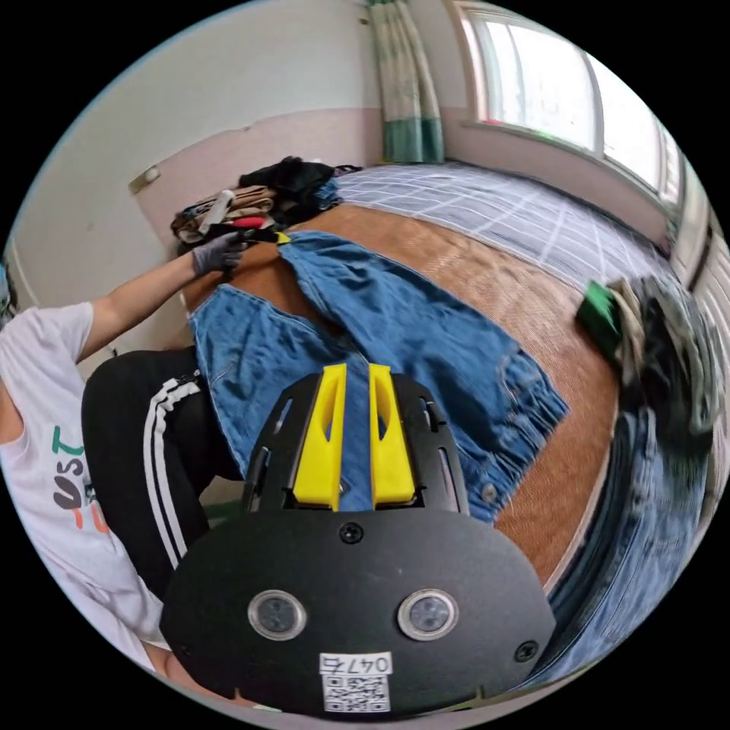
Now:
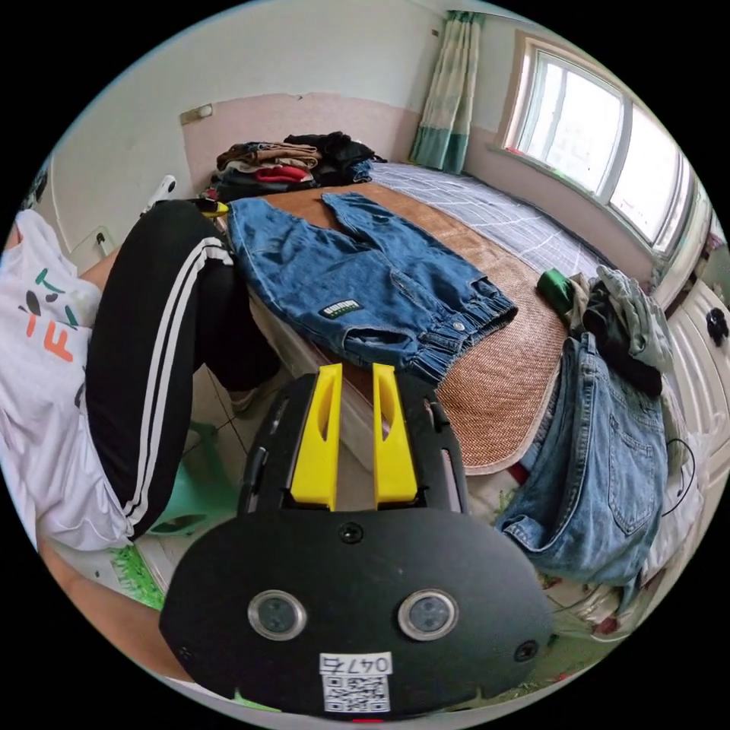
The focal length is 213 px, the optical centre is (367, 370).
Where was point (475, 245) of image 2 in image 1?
[485, 267]
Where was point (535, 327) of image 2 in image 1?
[581, 398]
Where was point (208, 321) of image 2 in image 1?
[195, 465]
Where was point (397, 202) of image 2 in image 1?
[376, 228]
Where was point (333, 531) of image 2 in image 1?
on the gripper
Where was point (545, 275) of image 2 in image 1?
[587, 301]
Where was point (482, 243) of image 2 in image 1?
[493, 260]
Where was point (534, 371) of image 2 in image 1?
[576, 483]
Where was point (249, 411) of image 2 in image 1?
hidden
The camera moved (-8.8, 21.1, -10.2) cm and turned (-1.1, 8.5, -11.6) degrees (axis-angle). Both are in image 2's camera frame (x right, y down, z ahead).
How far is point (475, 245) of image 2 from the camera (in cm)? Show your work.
Match in image 1: (485, 267)
Lens distortion: too large to triangulate
Depth by eye: about 58.0 cm
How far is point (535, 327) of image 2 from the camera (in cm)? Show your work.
Match in image 1: (581, 398)
Lens distortion: too large to triangulate
Depth by eye: about 40.0 cm
